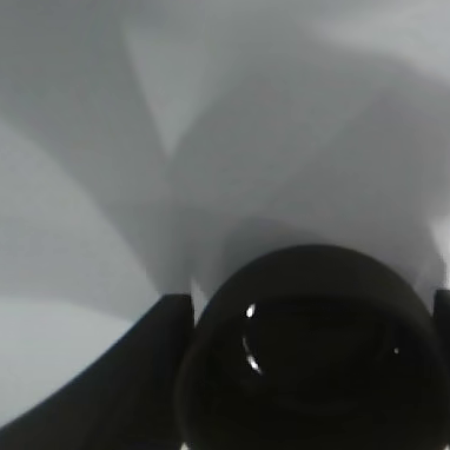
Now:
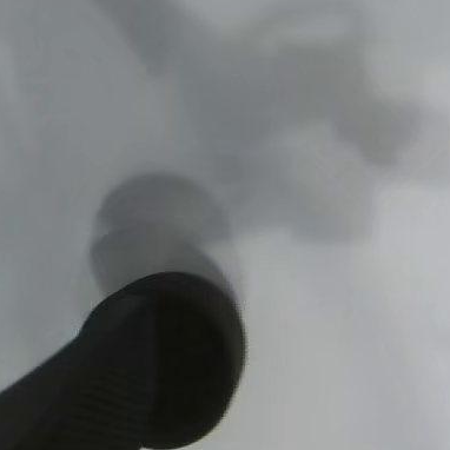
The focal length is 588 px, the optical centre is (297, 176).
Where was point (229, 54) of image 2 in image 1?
out of view
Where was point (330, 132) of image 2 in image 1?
out of view
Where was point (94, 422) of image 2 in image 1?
on the gripper
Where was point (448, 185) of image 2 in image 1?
out of view
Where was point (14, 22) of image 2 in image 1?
out of view
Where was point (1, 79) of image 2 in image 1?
out of view
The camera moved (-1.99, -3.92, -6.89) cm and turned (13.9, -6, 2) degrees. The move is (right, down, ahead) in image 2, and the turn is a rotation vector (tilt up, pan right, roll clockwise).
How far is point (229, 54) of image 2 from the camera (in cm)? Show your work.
In image 1: out of view, so can't triangulate
Estimated depth ≈ 18.7 cm
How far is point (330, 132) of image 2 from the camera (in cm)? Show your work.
In image 1: out of view, so can't triangulate
Estimated depth ≈ 18.5 cm
